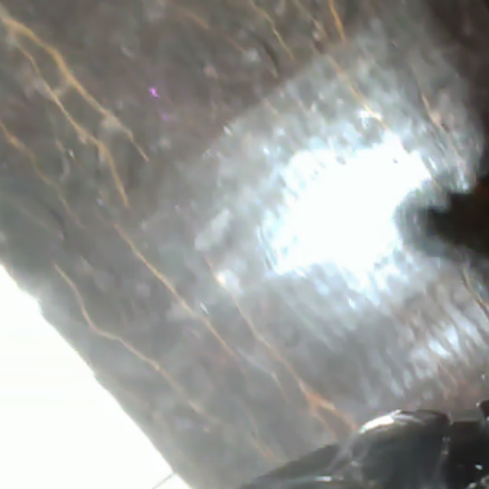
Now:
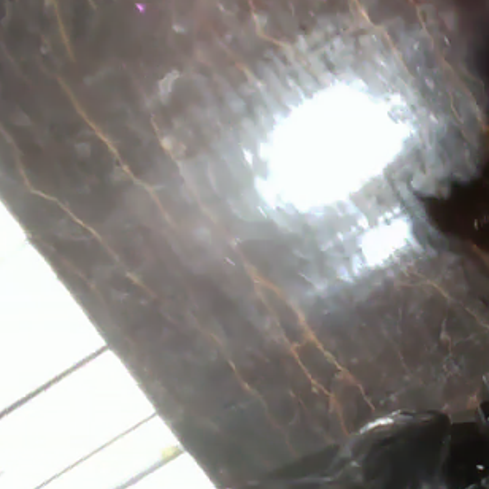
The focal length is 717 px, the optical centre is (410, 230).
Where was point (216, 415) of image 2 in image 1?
out of view
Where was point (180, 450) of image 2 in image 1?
out of view
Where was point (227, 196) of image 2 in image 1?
[278, 322]
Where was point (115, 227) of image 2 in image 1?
[172, 360]
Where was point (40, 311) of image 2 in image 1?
[104, 446]
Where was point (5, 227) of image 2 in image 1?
[69, 368]
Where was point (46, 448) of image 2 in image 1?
out of view
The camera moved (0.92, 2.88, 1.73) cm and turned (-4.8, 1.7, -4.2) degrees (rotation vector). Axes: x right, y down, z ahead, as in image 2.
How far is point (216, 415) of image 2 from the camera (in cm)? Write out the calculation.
In image 1: out of view, so can't triangulate
Estimated depth ≈ 40.0 cm
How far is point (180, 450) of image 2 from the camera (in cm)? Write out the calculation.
In image 1: out of view, so can't triangulate
Estimated depth ≈ 40.6 cm
